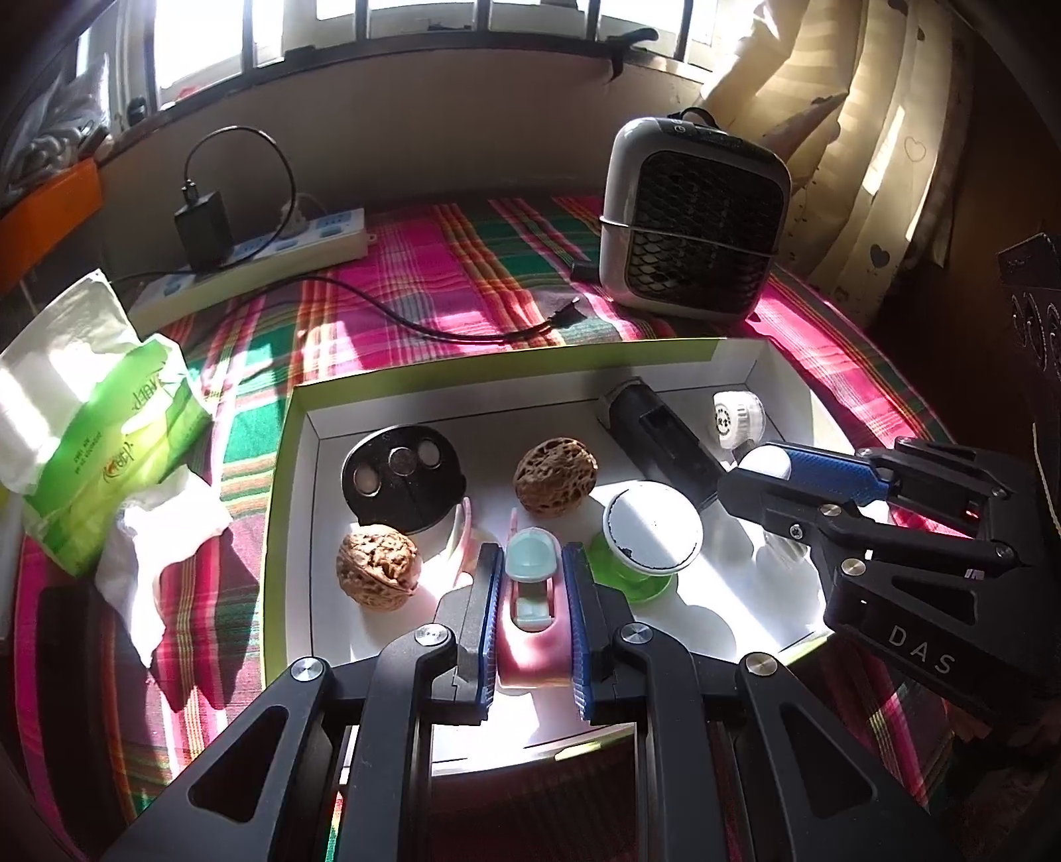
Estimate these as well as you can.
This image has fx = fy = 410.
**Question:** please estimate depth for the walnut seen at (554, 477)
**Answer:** That's 141 mm.

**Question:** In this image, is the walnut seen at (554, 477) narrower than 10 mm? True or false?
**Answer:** false

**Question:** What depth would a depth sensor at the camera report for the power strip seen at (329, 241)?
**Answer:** Roughly 274 mm.

